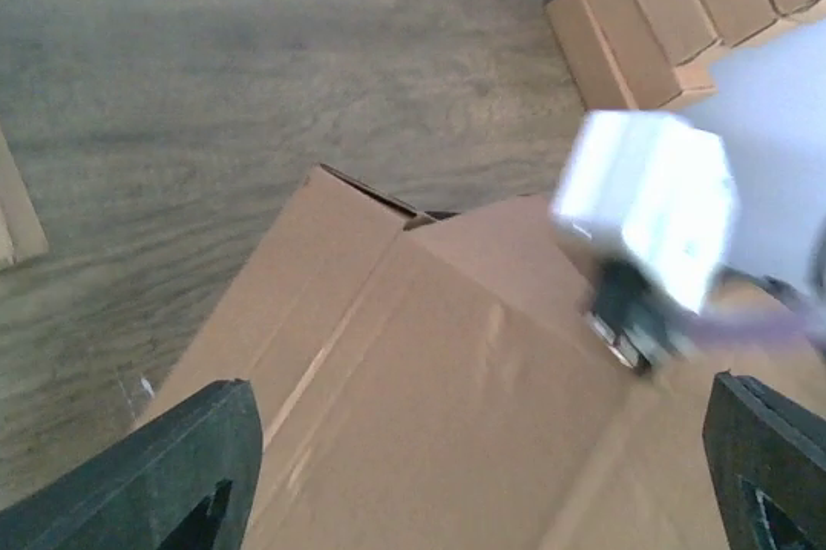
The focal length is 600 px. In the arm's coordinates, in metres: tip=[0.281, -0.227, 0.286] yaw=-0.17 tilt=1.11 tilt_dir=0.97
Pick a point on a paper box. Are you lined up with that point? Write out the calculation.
Paper box: at (429, 389)
Going straight down, the gripper lands at: (108, 493)
Offset right in the picture ≈ 0.041 m
Offset up in the picture ≈ 0.021 m
Picture right, in the arm's axes = (cos(yaw), sin(yaw)) = (cos(-0.17), sin(-0.17)) = (0.986, -0.169)
Picture up, in the arm's axes = (-sin(yaw), cos(yaw)) = (0.169, 0.986)
Move = offset right * picture right + offset up * picture up = 0.041 * (0.986, -0.169) + 0.021 * (0.169, 0.986) = (0.044, 0.014) m
Target = tip + move = (0.281, -0.227) + (0.044, 0.014) = (0.325, -0.213) m
Length of the move = sqrt(0.044^2 + 0.014^2) = 0.046 m
Lined up (within 0.02 m)? 0.046 >= 0.02, so no
